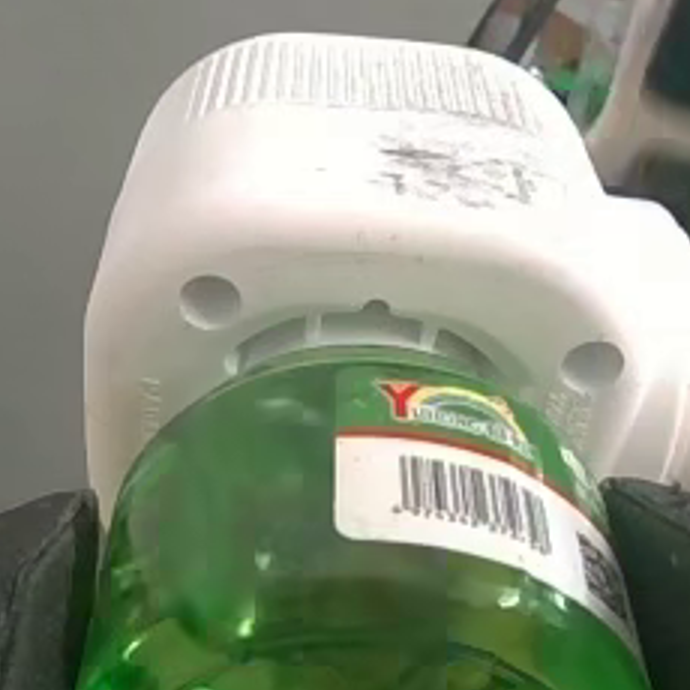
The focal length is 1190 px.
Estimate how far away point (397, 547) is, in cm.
7.7
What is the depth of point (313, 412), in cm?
8.7
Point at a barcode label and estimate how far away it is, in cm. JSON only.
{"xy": [439, 487], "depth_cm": 8.2}
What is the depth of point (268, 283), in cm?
10.0
